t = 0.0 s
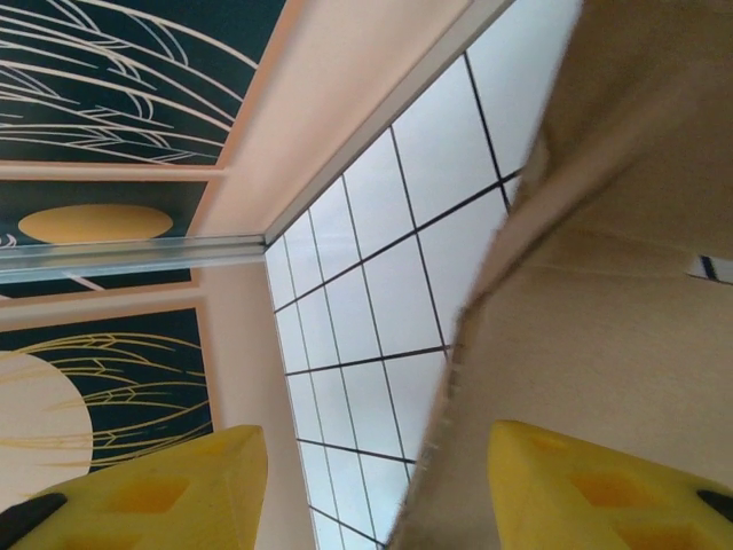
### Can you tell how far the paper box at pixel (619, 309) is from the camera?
21.5 cm.

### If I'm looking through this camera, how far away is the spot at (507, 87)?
28.5 cm.

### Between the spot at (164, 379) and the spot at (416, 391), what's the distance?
45.9 cm.

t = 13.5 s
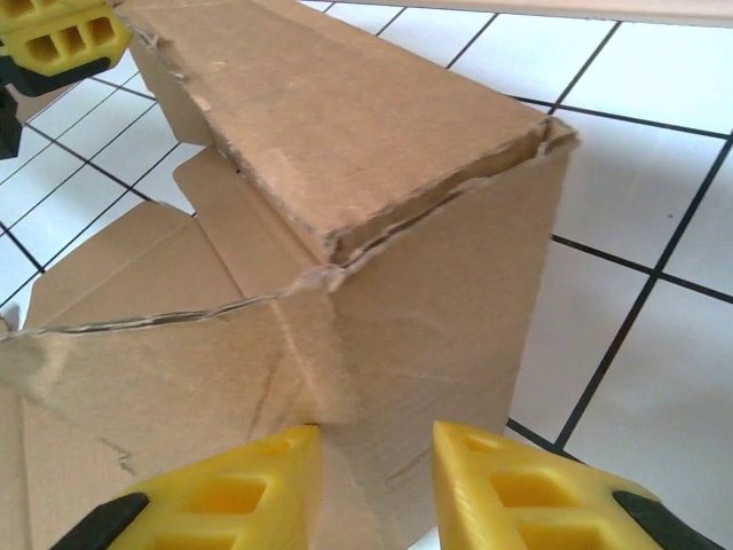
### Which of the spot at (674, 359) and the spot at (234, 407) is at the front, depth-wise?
The spot at (234, 407).

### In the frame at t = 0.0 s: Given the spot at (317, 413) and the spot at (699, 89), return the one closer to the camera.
The spot at (699, 89).

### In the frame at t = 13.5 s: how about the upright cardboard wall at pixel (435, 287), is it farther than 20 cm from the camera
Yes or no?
No.

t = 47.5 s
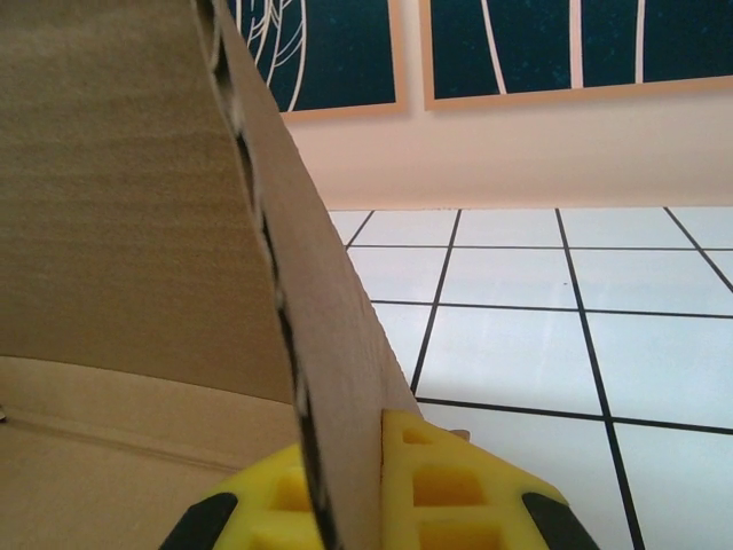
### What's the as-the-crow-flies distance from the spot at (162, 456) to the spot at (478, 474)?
19.1 cm.

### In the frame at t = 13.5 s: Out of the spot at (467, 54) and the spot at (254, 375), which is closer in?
The spot at (254, 375).

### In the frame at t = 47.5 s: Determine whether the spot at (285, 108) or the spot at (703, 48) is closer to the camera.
The spot at (703, 48).

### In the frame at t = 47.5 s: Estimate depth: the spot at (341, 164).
55.9 cm.

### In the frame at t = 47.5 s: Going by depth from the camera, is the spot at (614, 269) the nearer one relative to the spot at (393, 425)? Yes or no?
No.

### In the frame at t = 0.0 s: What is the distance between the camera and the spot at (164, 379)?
69.3 cm.

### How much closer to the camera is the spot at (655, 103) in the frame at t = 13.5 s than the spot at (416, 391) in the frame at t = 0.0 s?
13.5 cm.

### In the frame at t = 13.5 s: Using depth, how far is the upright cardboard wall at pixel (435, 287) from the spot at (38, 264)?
42.5 cm.

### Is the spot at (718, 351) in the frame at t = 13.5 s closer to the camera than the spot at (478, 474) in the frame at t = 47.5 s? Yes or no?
No.

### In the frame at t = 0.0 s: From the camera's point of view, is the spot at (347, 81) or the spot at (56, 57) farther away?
The spot at (347, 81).

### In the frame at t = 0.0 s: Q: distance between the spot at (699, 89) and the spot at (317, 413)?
54.0 cm.

